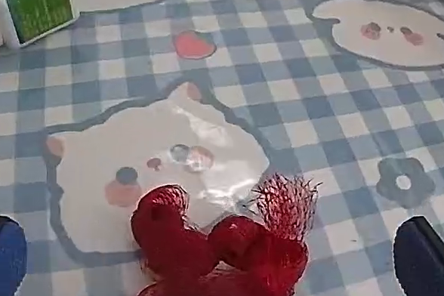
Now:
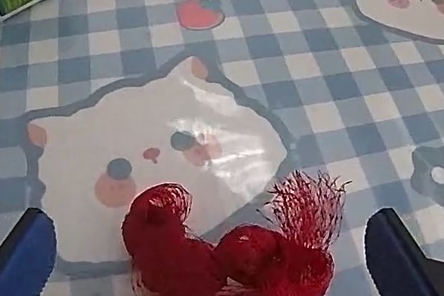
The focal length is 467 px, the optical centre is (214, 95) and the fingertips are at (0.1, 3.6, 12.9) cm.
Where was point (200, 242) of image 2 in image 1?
[196, 233]
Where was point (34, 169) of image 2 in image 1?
[53, 175]
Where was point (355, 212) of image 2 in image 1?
[327, 211]
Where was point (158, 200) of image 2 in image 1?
[160, 199]
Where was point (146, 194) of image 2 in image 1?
[150, 194]
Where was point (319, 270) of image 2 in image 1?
[295, 257]
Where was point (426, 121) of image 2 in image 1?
[392, 136]
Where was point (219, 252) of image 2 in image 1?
[212, 240]
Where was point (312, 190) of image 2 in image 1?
[289, 190]
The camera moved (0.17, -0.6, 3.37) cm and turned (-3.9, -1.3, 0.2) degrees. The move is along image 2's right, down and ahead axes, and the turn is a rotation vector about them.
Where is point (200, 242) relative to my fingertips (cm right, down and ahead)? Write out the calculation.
Match in image 1: (196, 233)
Lens distortion: small
With the camera's turn undone = (196, 233) rotated by (3.9, 1.3, -0.2) degrees = (207, 199)
Parallax in y = 199 − 242 = -43 px
Pixels from centre = 199 − 95 = 104 px
Depth = (focal length × move down − pixels from centre × move ahead) ÷ parallax = (467 × (-0.6) − 104 × 3.37) ÷ (-43) = (-280.2 − 350.48) ÷ (-43) = -630.68 ÷ (-43) = 14.7 cm
Right of the camera ≈ -0.5 cm
Down from the camera ≈ 4.8 cm
From the fingertips = (right, down, depth) − fingertips = (-0.5, 4.8, 14.7) − (0.1, 3.6, 12.9) = (-0.6, 1.2, 1.8) cm
Between the fingers? maybe
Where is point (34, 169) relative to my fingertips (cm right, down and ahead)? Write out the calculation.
Match in image 1: (53, 175)
Lens distortion: significant, but it mostly cancels in the depth
With the camera's turn undone = (53, 175) rotated by (3.9, 1.3, -0.2) degrees = (66, 143)
Parallax in x = 66 − 34 = 32 px
Pixels from centre = 66 − 214 = -148 px
Depth = (focal length × move right − pixels from centre × move ahead) ÷ parallax = (467 × 0.17 − (-148) × 3.37) ÷ 32 = (79.39 − (-498.76)) ÷ 32 = 578.15 ÷ 32 = 18.1 cm
Right of the camera ≈ -7.5 cm
Down from the camera ≈ 3.1 cm
From the fingertips = (right, down, depth) − fingertips = (-7.5, 3.1, 18.1) − (0.1, 3.6, 12.9) = (-7.6, -0.5, 5.2) cm
Between the fingers? no
